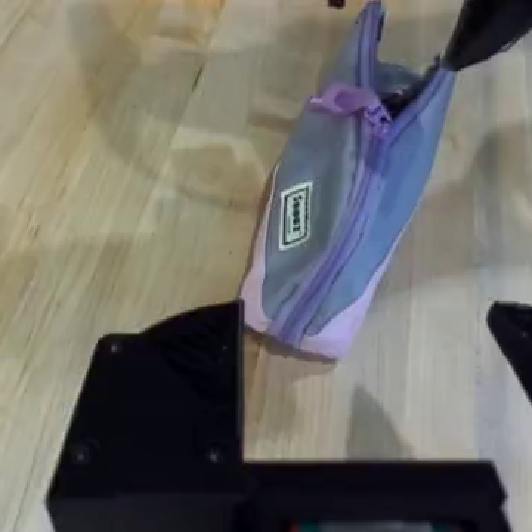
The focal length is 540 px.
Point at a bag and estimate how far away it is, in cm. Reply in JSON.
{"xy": [348, 222], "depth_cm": 26.4}
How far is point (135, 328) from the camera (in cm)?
30.6
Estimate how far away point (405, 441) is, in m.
0.308
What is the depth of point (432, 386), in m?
0.328
